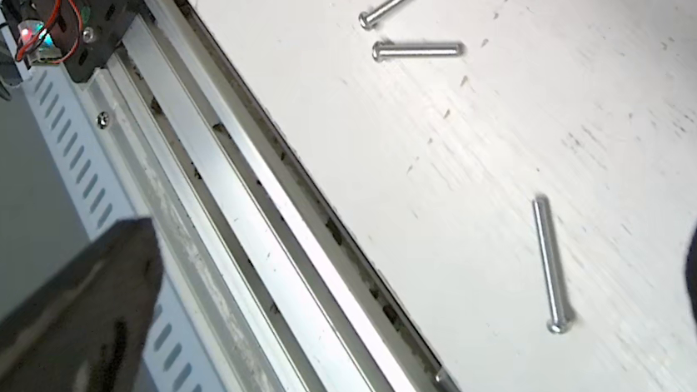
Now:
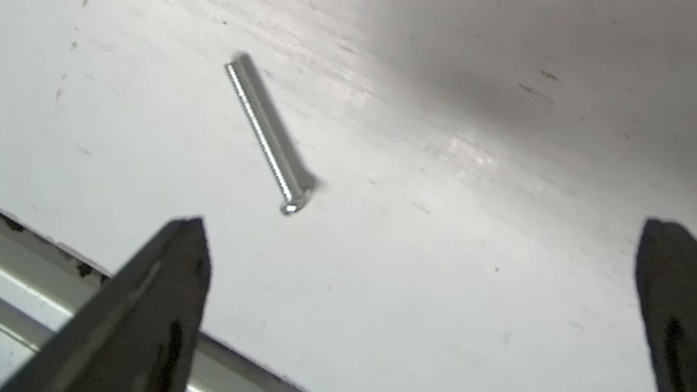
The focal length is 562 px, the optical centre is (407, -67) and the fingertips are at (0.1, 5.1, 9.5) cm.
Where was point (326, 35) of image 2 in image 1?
[612, 211]
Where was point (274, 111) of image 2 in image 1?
[557, 249]
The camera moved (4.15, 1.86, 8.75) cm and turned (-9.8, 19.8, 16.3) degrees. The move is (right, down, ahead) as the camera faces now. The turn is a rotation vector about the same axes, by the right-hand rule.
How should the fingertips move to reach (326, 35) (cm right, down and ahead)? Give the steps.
Match in image 1: (612, 211)
Lens distortion: small
With the camera's turn undone = (612, 211) rotated by (9.8, -19.8, -16.3) degrees = (453, 51)
Shift in x = 453 - 326 = 127 px
Pixels from centre = 453 - 407 = 46 px
Depth = (focal length × move right - pixels from centre × move ahead) / shift = (562 × 4.15 - 46 × 8.75) / 127 = (2332.3 - 402.5) / 127 = 1929.8 / 127 = 15.2 cm
Right of the camera ≈ -2.2 cm
Down from the camera ≈ 2.6 cm
From the fingertips = (right, down, depth) - fingertips = (-2.2, 2.6, 15.2) - (0.1, 5.1, 9.5) = (-2.3, -2.5, 5.7) cm
Between the fingers? no
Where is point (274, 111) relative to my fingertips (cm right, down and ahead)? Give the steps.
Match in image 1: (557, 249)
Lens distortion: small
With the camera's turn undone = (557, 249) rotated by (9.8, -19.8, -16.3) degrees = (418, 100)
Shift in x = 418 - 274 = 144 px
Pixels from centre = 418 - 407 = 11 px
Depth = (focal length × move right - pixels from centre × move ahead) / shift = (562 × 4.15 - 11 × 8.75) / 144 = (2332.3 - 96.25) / 144 = 2236.05 / 144 = 15.5 cm
Right of the camera ≈ -3.7 cm
Down from the camera ≈ 4.6 cm
From the fingertips = (right, down, depth) - fingertips = (-3.7, 4.6, 15.5) - (0.1, 5.1, 9.5) = (-3.8, -0.5, 6.0) cm
Between the fingers? no
